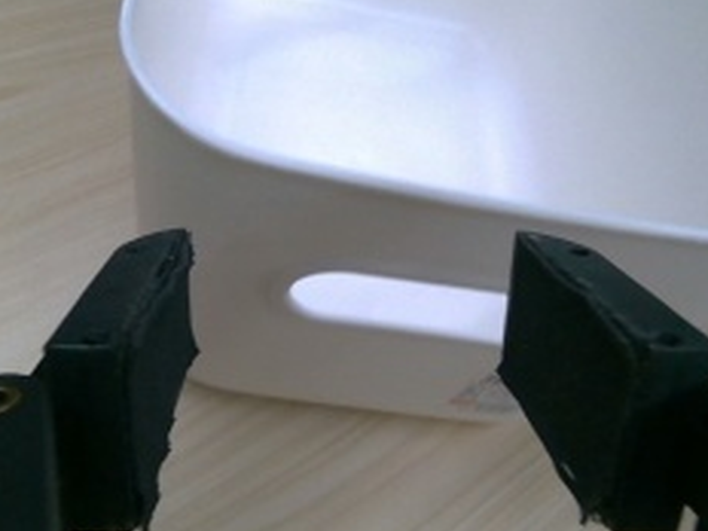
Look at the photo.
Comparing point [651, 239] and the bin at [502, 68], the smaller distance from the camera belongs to point [651, 239].
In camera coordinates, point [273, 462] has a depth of 0.24 metres.
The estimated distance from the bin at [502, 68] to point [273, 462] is 0.25 metres.
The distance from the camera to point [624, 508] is 0.08 metres.
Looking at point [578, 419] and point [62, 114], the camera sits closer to point [578, 419].
